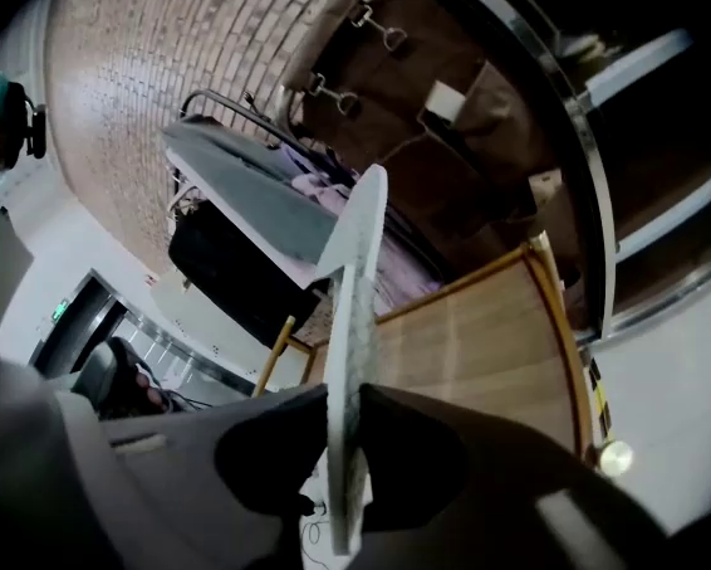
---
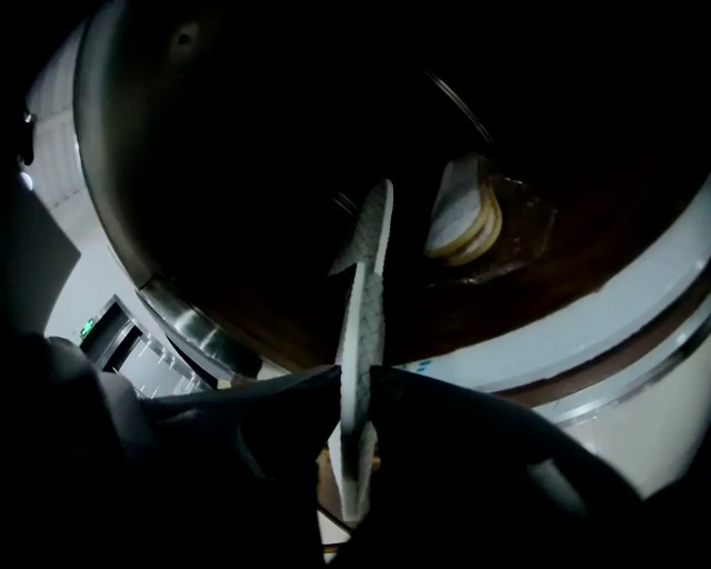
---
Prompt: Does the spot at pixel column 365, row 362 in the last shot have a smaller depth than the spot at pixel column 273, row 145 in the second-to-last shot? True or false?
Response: true

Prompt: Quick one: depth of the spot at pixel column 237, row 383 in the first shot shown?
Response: 198.7cm

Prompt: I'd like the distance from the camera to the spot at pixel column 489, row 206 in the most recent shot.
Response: 11.4cm

